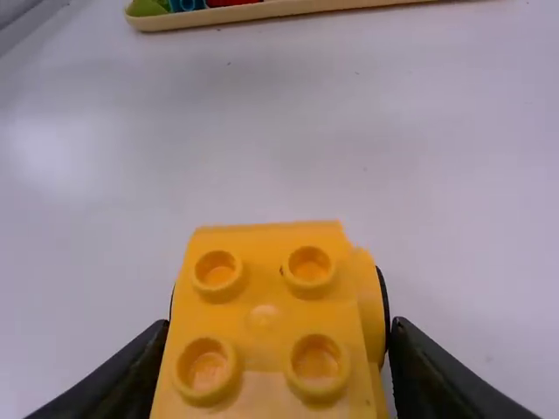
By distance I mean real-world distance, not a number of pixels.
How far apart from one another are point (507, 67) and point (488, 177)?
0.115m

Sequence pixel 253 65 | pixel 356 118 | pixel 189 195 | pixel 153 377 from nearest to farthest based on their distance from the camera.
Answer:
pixel 153 377
pixel 189 195
pixel 356 118
pixel 253 65

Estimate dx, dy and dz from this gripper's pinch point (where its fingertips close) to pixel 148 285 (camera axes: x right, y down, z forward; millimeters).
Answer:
(-53, -6, 39)

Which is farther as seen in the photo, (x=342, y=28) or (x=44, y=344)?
(x=342, y=28)

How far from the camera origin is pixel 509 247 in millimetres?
130

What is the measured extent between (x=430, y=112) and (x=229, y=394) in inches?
7.32

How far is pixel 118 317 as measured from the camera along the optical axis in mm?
126

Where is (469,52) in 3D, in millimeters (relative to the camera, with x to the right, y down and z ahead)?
(133, -114, 240)

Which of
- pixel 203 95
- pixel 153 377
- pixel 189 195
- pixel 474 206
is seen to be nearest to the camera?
pixel 153 377

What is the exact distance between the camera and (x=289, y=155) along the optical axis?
0.180 meters

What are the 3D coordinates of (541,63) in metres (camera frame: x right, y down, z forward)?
(0.170, -0.098, 0.221)

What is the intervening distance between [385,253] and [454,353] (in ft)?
0.137

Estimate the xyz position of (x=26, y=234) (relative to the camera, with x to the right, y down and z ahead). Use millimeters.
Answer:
(-120, 10, 159)

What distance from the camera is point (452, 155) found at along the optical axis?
16.9 cm

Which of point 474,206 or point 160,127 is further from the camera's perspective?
point 160,127

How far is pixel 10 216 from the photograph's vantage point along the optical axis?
0.169m

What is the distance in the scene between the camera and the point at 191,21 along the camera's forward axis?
30.7cm

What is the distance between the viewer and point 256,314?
0.074 m

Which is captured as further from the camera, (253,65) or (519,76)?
(253,65)

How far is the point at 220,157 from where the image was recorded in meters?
0.185

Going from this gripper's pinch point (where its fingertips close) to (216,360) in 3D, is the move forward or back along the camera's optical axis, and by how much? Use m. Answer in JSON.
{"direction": "back", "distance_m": 0.025}

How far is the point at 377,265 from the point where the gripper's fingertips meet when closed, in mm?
53

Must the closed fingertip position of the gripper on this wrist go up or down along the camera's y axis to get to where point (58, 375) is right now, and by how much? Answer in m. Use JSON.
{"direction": "down", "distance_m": 0.019}

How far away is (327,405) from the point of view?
63 millimetres

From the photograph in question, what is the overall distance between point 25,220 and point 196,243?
13.1cm

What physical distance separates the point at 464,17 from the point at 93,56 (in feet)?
1.052

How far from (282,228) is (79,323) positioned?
0.091 meters
